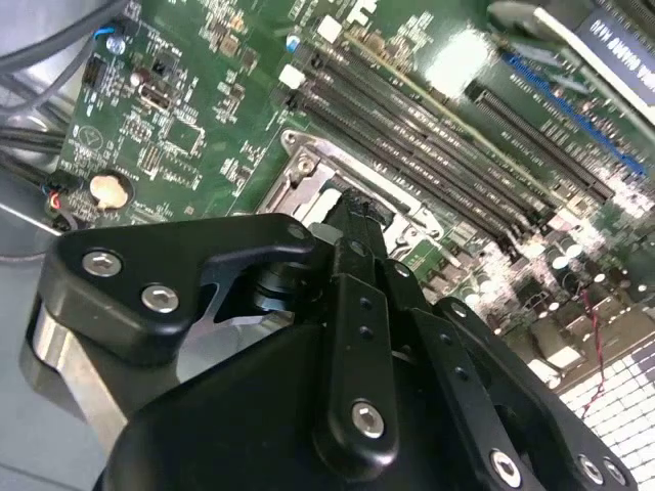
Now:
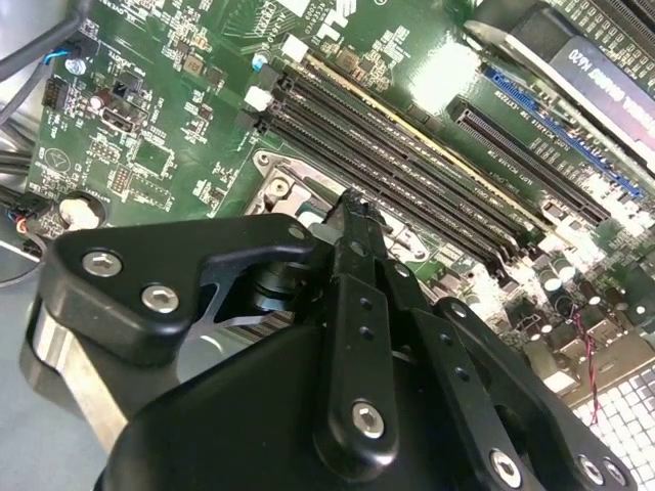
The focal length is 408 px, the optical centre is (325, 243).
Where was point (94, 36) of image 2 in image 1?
[136, 17]
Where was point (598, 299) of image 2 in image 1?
[602, 276]
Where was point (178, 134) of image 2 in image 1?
[210, 113]
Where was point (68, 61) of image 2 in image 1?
[109, 41]
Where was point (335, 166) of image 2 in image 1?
[358, 145]
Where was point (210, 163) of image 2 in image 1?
[238, 141]
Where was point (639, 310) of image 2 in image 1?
[640, 288]
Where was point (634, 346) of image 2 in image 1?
[636, 321]
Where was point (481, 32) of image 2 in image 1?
[505, 12]
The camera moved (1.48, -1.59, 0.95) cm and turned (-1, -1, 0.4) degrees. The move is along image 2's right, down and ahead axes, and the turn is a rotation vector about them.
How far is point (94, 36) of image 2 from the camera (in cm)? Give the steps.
In image 1: (136, 17)
Lens distortion: small
Without the rotation = (136, 17) rotated by (1, 1, -0.4) degrees = (141, 11)
Shift in x = 141 - 94 = 47 px
Pixels from centre = 141 - 325 = -184 px
Depth = (focal length * move right - pixels from centre * move ahead) / shift = (408 * 1.48 - (-184) * 0.95) / 47 = (603.84 - (-174.8)) / 47 = 778.64 / 47 = 16.6 cm
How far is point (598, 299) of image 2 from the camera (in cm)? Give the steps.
In image 1: (602, 276)
Lens distortion: small
Without the rotation = (602, 276) rotated by (1, 1, -0.4) degrees = (612, 267)
Shift in y = 267 - 299 = -32 px
Pixels from centre = 267 - 243 = 24 px
Depth = (focal length * move down - pixels from centre * move ahead) / shift = (408 * (-1.59) - 24 * 0.95) / (-32) = (-648.72 - 22.8) / (-32) = -671.52 / (-32) = 21.0 cm
